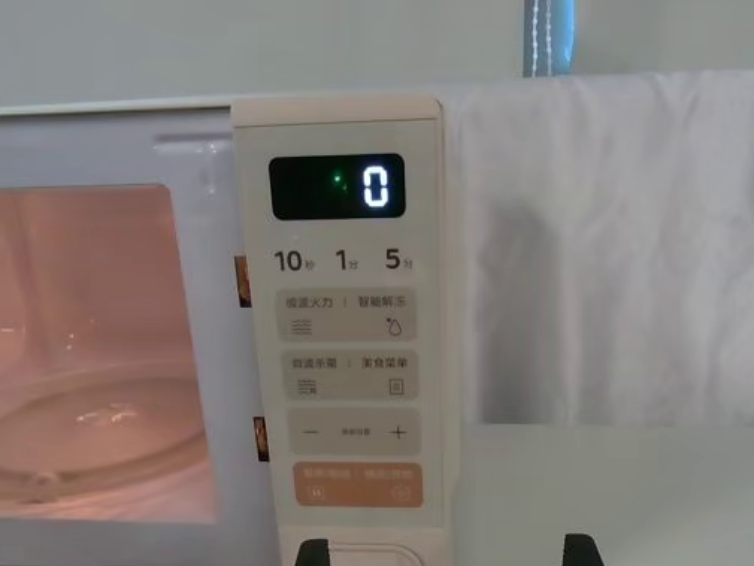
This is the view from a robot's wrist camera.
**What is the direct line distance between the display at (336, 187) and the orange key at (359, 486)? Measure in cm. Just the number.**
13.1

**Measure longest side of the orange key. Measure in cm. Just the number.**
5.9

